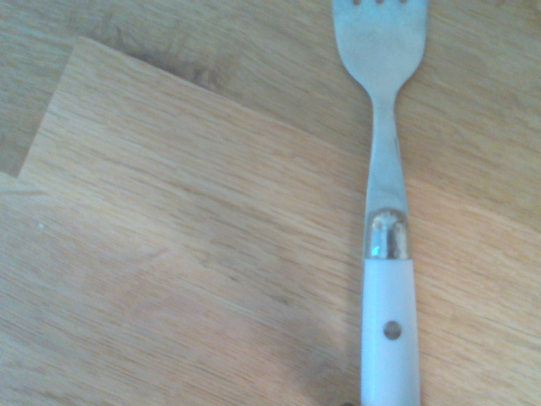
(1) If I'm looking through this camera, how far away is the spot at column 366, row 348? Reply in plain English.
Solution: Estimated at 14.1 cm.
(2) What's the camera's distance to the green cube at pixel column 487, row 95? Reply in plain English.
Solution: I can't tell, because I don't see any green cube.
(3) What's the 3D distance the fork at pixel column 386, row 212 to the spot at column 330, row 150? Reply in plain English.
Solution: Roughly 2.5 cm.
